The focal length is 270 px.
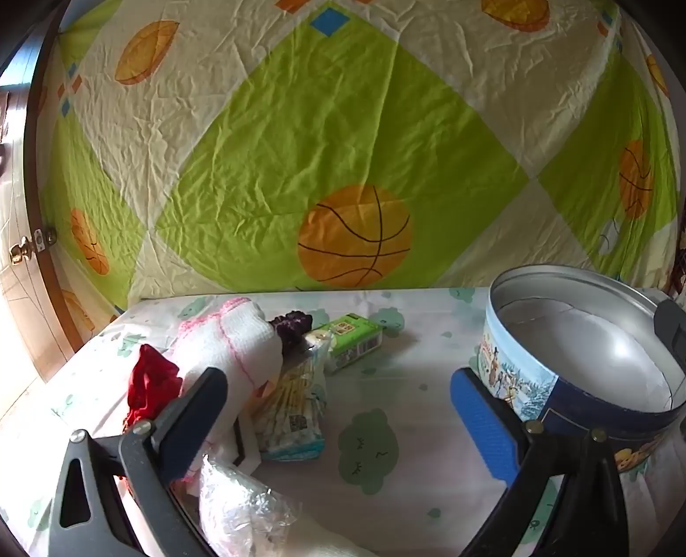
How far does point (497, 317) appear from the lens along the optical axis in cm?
18.4

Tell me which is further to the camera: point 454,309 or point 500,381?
point 454,309

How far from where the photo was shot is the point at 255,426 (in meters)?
0.149

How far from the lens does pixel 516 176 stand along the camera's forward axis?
0.925ft

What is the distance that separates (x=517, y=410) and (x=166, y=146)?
1.606ft

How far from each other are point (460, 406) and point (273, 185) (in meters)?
0.299

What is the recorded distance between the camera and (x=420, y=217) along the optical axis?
31.9 centimetres

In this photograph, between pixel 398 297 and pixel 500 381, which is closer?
pixel 500 381

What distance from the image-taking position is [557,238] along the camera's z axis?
327 mm

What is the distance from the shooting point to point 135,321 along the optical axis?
0.363 m

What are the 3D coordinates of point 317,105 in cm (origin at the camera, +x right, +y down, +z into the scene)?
(-2.8, -19.9, 26.2)

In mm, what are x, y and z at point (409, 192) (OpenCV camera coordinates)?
(79, -102, 301)

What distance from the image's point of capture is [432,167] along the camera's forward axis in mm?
285

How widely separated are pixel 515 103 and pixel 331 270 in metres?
0.346

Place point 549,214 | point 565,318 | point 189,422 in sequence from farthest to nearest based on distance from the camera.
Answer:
point 549,214 → point 565,318 → point 189,422

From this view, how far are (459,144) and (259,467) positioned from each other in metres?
0.372

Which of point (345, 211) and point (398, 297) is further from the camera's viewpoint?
point (398, 297)

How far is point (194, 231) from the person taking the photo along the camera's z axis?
1.116 ft

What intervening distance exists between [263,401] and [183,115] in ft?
1.191

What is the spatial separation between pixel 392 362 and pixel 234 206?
0.267 meters

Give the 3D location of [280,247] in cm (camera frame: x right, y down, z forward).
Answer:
(-8.2, -4.1, 34.5)

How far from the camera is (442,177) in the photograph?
290 millimetres

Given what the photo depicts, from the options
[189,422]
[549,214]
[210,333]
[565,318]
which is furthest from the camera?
[549,214]
